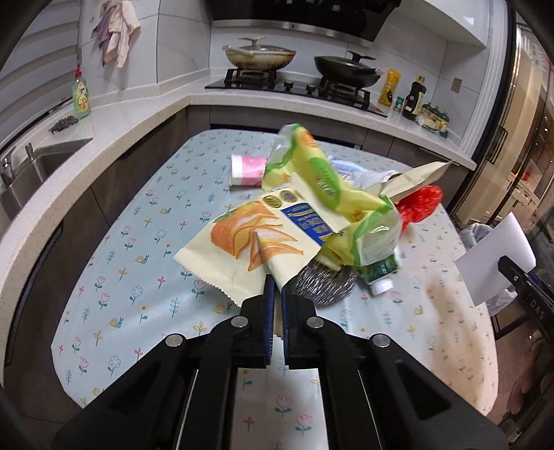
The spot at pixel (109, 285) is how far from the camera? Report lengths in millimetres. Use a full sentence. The spot at pixel (109, 285) has a depth from the camera of 209 mm.
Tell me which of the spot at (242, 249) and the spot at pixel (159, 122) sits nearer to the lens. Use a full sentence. Measured from the camera, the closer of the spot at (242, 249) and the spot at pixel (159, 122) is the spot at (242, 249).
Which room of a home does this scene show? Kitchen
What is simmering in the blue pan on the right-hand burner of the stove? The pan on the right-hand burner is black, not blue, and its contents can't be seen.
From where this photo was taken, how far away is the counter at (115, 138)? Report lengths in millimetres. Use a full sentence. In this image, the depth of the counter at (115, 138) is roughly 345 mm.
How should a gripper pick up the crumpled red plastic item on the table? Pinch a fold gently and lift slowly.
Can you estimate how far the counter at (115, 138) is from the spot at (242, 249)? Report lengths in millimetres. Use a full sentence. The distance separating the spot at (242, 249) and the counter at (115, 138) is roughly 448 mm.
